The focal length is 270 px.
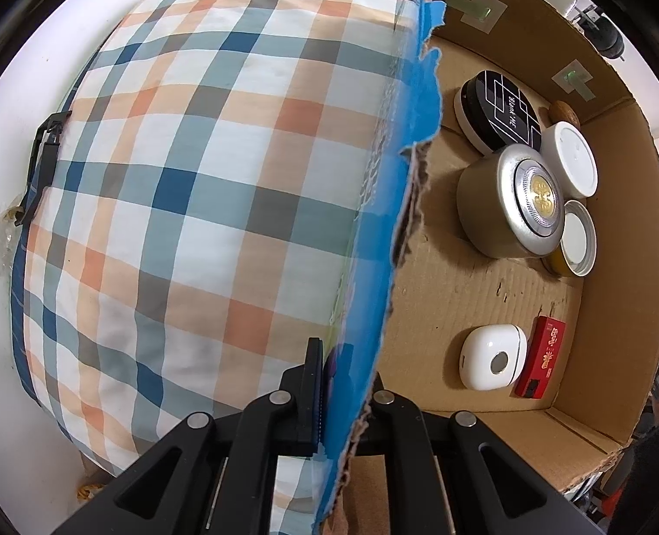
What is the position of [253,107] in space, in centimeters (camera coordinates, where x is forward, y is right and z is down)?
(16.6, -5.6, -11.9)

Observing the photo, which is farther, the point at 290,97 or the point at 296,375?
the point at 290,97

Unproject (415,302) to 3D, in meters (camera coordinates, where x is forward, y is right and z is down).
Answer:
(0.164, 0.055, 0.022)

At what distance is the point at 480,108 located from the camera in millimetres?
138

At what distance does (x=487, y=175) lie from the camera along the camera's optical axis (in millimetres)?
126

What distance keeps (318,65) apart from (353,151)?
0.088m

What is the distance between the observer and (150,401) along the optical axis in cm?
15.9

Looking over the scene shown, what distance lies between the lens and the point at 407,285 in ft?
0.536

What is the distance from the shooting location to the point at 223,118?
165 millimetres

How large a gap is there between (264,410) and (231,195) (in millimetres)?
140

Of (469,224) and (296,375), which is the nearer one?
(296,375)

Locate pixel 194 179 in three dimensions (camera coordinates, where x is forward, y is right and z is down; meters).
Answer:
(0.164, -0.096, -0.063)

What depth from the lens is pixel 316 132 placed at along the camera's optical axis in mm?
169

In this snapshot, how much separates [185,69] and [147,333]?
8.91 inches

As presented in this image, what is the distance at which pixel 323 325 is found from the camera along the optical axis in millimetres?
168

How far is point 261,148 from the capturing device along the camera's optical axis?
0.167m

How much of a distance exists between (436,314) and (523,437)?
120 millimetres

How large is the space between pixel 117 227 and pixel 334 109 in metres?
0.191

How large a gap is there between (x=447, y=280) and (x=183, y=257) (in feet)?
0.592

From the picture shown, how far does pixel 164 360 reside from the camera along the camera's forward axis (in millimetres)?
161

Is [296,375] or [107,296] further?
[107,296]
